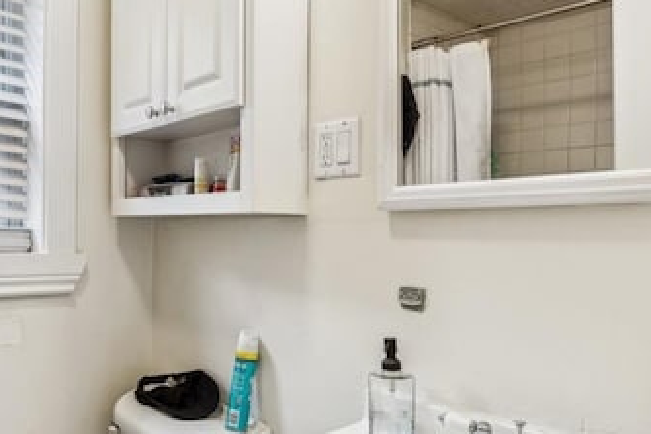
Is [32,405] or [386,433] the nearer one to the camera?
[386,433]

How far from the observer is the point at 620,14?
0.91 m

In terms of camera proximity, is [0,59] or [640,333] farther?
[0,59]

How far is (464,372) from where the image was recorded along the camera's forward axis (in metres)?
1.05

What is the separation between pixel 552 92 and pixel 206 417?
0.98 metres

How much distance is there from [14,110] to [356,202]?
0.91 metres

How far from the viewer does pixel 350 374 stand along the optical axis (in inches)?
46.9

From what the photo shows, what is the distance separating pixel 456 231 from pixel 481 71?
0.27 metres

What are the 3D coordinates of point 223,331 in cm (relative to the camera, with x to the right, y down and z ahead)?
(-26, 29, 145)

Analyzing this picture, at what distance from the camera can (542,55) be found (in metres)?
0.98

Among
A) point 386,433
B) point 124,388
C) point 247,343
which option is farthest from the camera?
point 124,388

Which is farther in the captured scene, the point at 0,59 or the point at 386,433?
the point at 0,59

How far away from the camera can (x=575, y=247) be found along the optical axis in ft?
3.11

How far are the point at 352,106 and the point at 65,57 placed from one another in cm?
78

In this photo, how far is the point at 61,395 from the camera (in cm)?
142

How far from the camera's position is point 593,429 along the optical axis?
925 mm

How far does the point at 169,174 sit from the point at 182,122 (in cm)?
30

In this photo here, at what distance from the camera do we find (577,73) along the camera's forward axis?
37.2 inches

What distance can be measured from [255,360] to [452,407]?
0.45 meters

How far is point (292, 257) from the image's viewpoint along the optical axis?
51.3 inches

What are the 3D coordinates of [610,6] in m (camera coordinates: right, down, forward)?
(0.40, -0.30, 0.92)

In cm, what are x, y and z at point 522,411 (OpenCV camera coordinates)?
(30, 31, 99)

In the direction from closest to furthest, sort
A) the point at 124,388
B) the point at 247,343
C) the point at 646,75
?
the point at 646,75, the point at 247,343, the point at 124,388
